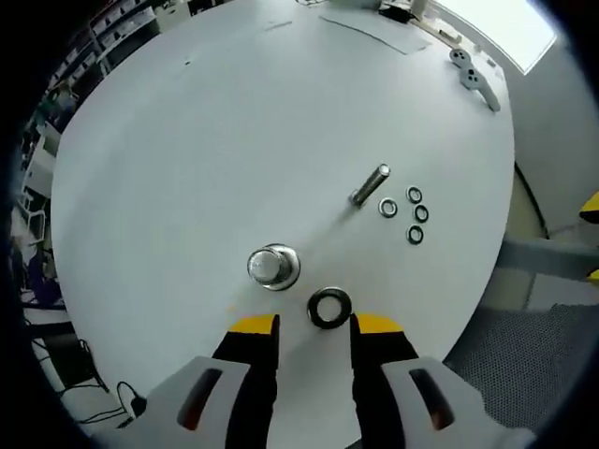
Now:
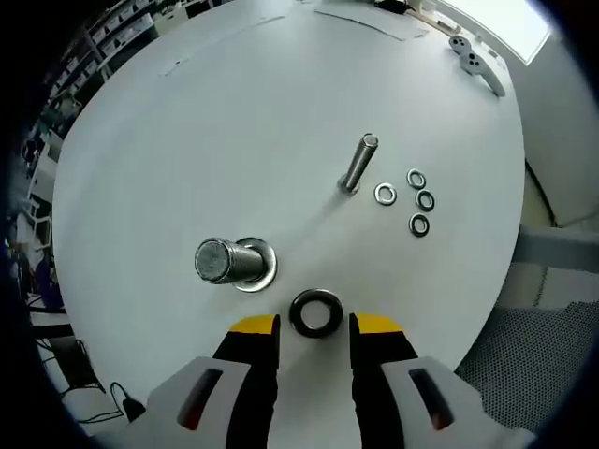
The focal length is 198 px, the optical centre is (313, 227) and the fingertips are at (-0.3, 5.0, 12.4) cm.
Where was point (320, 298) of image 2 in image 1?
[334, 295]
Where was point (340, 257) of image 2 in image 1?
[349, 260]
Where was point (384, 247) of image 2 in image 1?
[385, 252]
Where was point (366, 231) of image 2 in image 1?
[371, 239]
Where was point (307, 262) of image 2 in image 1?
[321, 264]
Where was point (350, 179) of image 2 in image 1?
[361, 195]
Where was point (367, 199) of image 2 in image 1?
[372, 211]
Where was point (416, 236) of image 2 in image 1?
[412, 244]
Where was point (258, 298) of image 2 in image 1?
[281, 295]
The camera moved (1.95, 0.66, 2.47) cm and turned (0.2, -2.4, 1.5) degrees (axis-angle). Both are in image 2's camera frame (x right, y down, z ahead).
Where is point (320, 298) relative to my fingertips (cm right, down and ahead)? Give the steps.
Same point in image 1: (334, 295)
Lens distortion: small
Without the rotation = (334, 295) rotated by (-0.2, 2.4, -1.5) degrees = (344, 295)
Parallax in x = 344 - 320 = 24 px
Pixels from centre = 344 - 313 = 31 px
Depth = (focal length · move right - pixels from centre · move ahead) / parallax = (198 · 1.95 - 31 · 2.47) / 24 = (386.1 - 76.57) / 24 = 309.53 / 24 = 12.9 cm
Right of the camera ≈ 0.5 cm
Down from the camera ≈ 4.9 cm
From the fingertips = (right, down, depth) - fingertips = (0.5, 4.9, 12.9) - (-0.3, 5.0, 12.4) = (0.8, -0.1, 0.5) cm
Would closing now pinch that exact spot? yes
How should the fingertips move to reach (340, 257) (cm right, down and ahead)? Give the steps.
Same point in image 1: (349, 260)
Lens distortion: small
Without the rotation = (349, 260) rotated by (-0.2, 2.4, -1.5) degrees = (359, 260)
Parallax in x = 359 - 340 = 19 px
Pixels from centre = 359 - 313 = 46 px
Depth = (focal length · move right - pixels from centre · move ahead) / parallax = (198 · 1.95 - 46 · 2.47) / 19 = (386.1 - 113.62) / 19 = 272.48 / 19 = 14.3 cm
Right of the camera = (x - centre x) · depth / focal length = (340 - 313) · 14.3 / 198 = 2.0 cm
Down from the camera = (y - centre y) · depth / focal length = (257 - 227) · 14.3 / 198 = 2.2 cm
From the fingertips = (right, down, depth) - fingertips = (2.0, 2.2, 14.3) - (-0.3, 5.0, 12.4) = (2.3, -2.8, 1.9) cm
Would closing now pinch that exact spot? no
